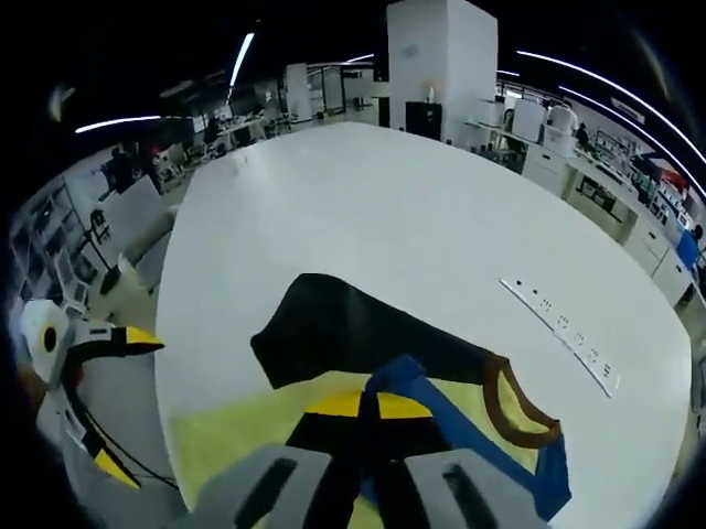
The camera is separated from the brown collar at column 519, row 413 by 0.193 m.
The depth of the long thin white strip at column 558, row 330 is 0.265 m.
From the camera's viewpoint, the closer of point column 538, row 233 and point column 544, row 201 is point column 538, row 233.
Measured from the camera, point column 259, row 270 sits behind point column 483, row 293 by 0.053 m.
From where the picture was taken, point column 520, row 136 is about 1.428 m away.
